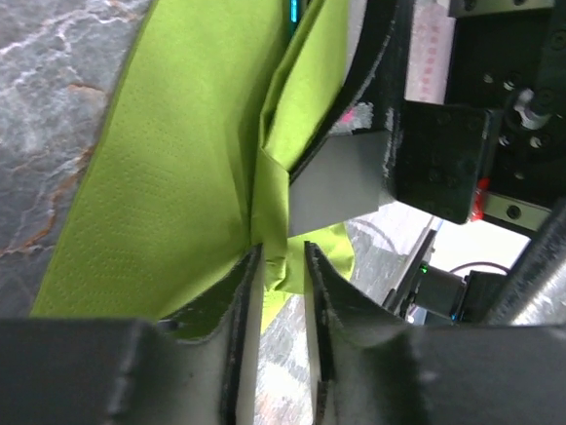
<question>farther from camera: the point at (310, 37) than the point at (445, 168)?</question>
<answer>No</answer>
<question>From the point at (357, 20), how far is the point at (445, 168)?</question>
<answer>0.081 m</answer>
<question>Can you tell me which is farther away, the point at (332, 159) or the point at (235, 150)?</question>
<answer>The point at (332, 159)</answer>
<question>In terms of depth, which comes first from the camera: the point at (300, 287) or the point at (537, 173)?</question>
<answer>The point at (537, 173)</answer>
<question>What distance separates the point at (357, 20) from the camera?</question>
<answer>0.179 m</answer>
